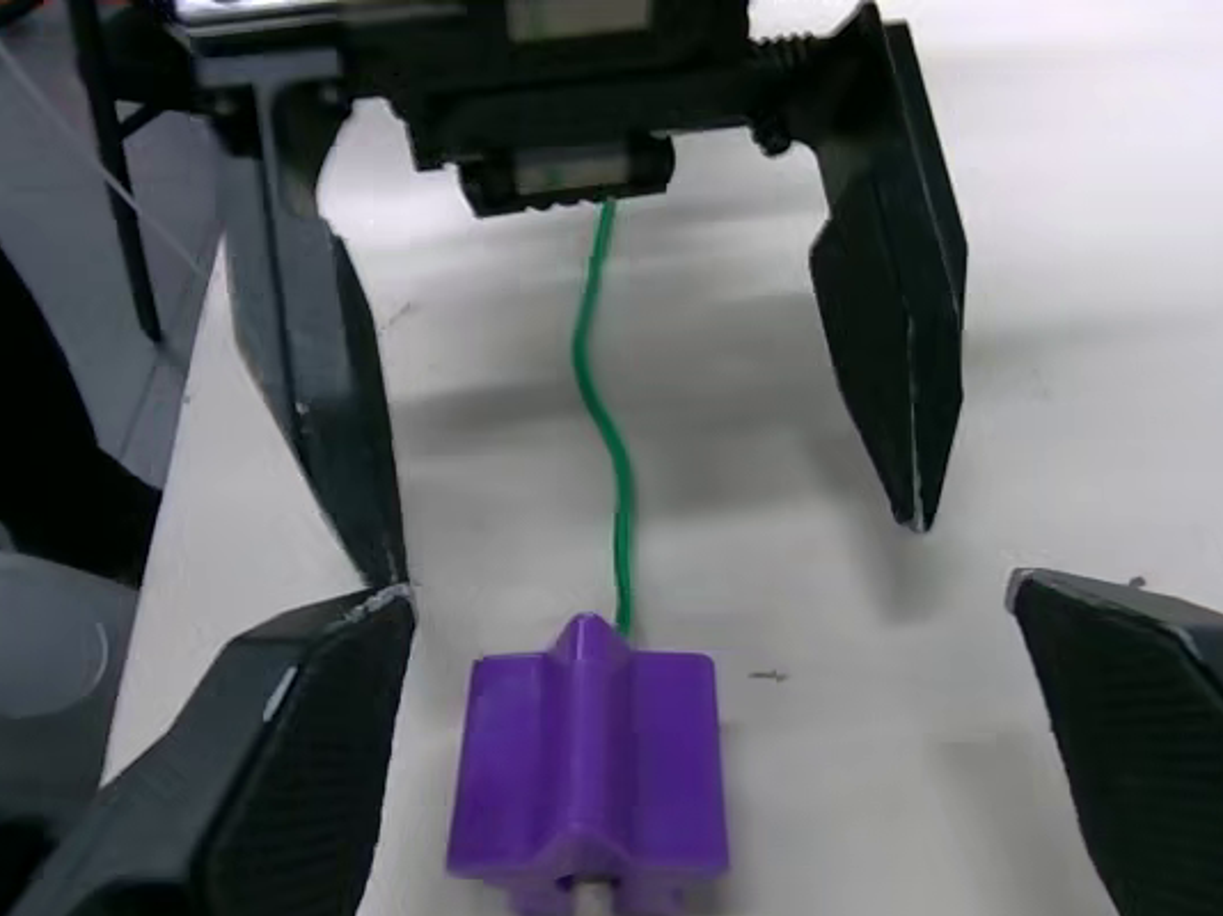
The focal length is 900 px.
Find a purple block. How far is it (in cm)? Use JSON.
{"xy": [592, 754], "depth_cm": 10.4}
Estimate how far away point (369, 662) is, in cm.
8.7
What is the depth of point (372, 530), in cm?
11.4
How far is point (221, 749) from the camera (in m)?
0.06
